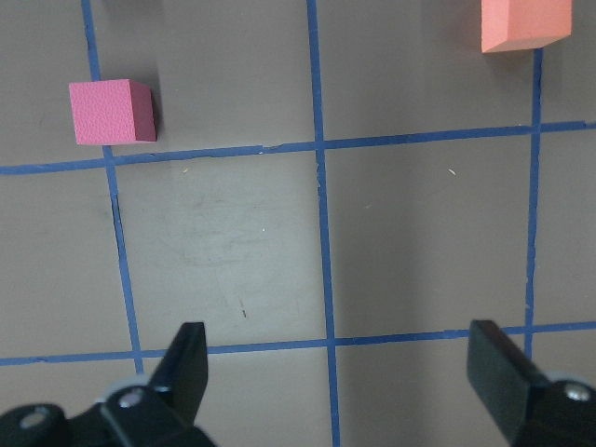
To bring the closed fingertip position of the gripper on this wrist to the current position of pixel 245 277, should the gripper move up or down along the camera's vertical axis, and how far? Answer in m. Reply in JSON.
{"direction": "down", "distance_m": 0.026}

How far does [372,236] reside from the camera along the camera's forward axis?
0.498 m

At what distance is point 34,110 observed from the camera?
47.7 centimetres

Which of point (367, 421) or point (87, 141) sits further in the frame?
point (367, 421)

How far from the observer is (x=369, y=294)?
51.2 cm

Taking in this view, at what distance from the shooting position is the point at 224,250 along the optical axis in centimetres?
50.4

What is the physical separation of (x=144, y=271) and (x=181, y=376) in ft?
1.393

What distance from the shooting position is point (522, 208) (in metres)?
0.489

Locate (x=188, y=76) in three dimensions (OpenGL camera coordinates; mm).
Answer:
(-125, 155, -467)

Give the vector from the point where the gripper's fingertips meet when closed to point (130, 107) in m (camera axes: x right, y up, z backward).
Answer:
(-0.180, 0.149, -0.260)

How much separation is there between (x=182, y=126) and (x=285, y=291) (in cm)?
21.9

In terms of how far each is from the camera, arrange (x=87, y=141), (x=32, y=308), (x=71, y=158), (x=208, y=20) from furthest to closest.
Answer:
(x=32, y=308)
(x=71, y=158)
(x=208, y=20)
(x=87, y=141)

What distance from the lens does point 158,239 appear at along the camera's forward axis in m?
0.503

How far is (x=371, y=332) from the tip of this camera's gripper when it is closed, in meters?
0.380

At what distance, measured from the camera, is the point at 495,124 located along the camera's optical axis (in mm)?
472

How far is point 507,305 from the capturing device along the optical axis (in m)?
0.512

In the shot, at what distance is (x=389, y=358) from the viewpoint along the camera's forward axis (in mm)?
528

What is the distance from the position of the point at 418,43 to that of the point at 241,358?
0.412m

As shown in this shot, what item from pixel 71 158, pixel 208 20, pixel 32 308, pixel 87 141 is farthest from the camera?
pixel 32 308

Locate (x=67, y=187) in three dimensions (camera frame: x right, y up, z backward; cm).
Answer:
(-26.9, 3.9, -49.3)

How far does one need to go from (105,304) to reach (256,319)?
0.593ft

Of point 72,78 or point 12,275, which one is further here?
point 12,275

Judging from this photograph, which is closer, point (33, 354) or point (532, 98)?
point (532, 98)

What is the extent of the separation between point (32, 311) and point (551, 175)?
623 millimetres

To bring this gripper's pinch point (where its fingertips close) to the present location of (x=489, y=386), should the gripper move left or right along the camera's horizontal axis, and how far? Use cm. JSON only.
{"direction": "right", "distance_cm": 4.2}

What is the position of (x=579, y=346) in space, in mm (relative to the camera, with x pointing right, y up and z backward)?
(329, -150, -521)

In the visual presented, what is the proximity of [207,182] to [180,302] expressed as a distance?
0.148 meters
